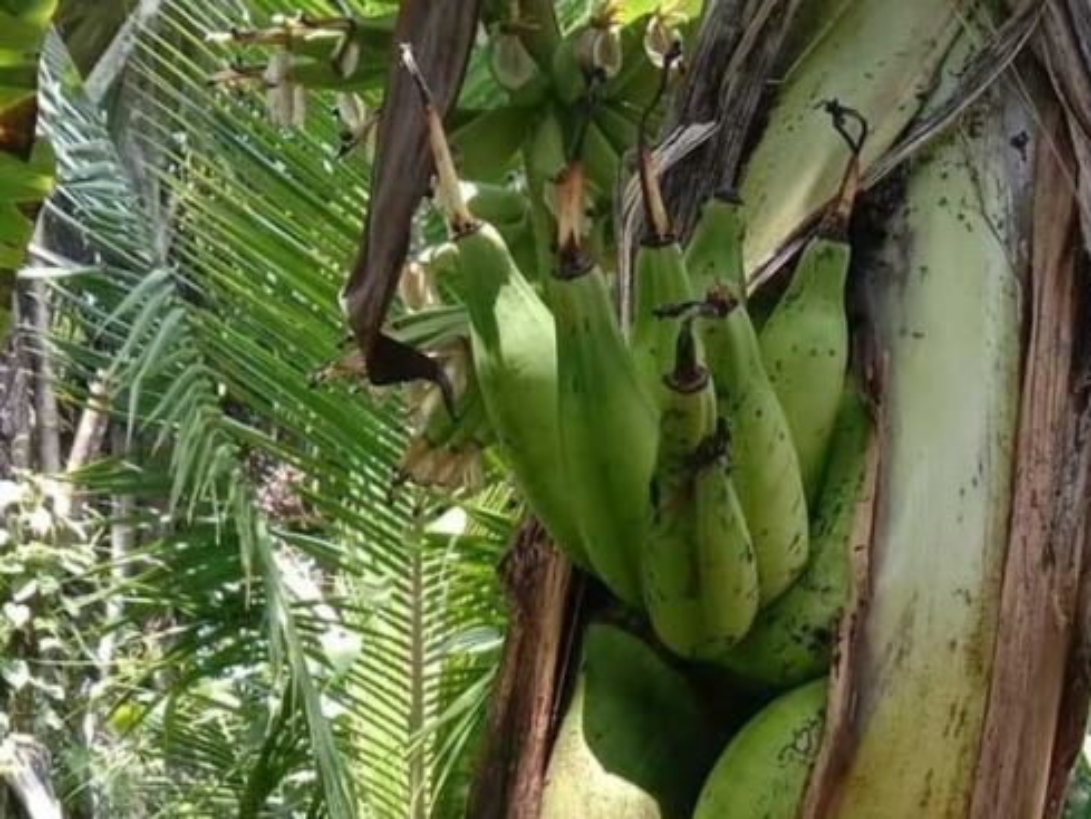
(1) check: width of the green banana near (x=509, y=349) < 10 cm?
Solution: yes
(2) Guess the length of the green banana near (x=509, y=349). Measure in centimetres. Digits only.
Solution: 26.0
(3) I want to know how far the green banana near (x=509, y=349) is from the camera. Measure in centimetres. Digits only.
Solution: 131.5
